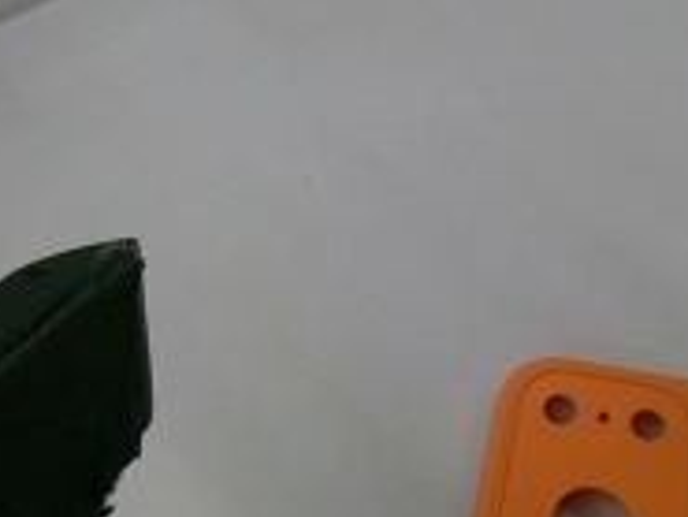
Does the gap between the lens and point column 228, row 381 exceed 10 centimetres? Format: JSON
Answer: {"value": true}
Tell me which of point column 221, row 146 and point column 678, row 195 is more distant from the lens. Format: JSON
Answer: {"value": "point column 221, row 146"}
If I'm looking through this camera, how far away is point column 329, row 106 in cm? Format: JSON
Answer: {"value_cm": 28.0}
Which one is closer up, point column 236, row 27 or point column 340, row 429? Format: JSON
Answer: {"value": "point column 340, row 429"}
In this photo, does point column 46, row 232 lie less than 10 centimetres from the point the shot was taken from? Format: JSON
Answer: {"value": false}
